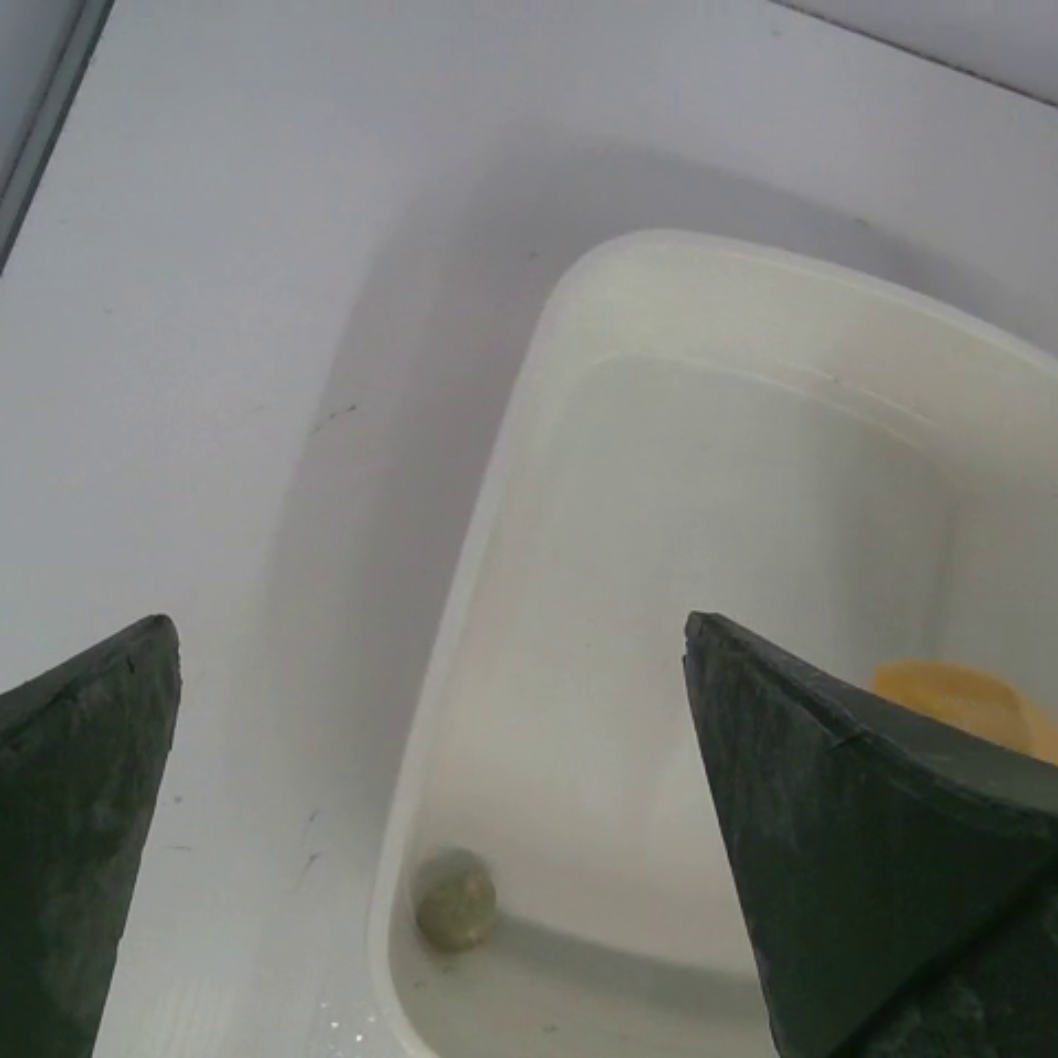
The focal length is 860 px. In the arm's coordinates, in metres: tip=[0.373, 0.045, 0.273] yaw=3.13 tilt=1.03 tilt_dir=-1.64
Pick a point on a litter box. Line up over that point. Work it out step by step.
Litter box: pixel (768, 439)
Where the gripper would land: (383, 653)
Offset right in the image ≈ 0.193 m
Offset up in the image ≈ 0.105 m
Image right, in the arm's axes = (cos(yaw), sin(yaw)) = (cos(3.13), sin(3.13)) = (-1.000, 0.012)
Image up, in the arm's axes = (-sin(yaw), cos(yaw)) = (-0.012, -1.000)
Move = offset right · image right + offset up · image up = 0.193 · (-1.000, 0.012) + 0.105 · (-0.012, -1.000) = (-0.194, -0.103) m
Target = tip + move = (0.373, 0.045) + (-0.194, -0.103) = (0.179, -0.058) m
Distance to move = √((-0.194)² + (-0.103)²) = 0.220 m
Lined up before moving (within 0.02 m)? 0.220 ≥ 0.02, so no
